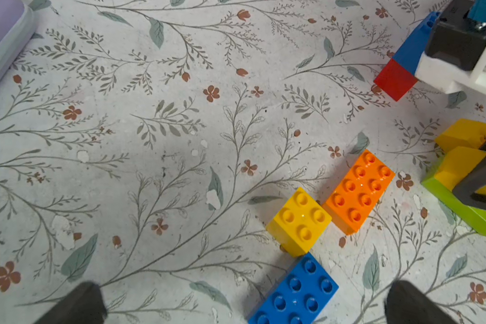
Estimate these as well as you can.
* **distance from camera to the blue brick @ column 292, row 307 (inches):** 8
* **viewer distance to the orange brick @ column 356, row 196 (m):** 0.25
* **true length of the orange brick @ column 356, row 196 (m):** 0.06
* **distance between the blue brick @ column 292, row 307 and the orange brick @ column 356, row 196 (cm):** 9
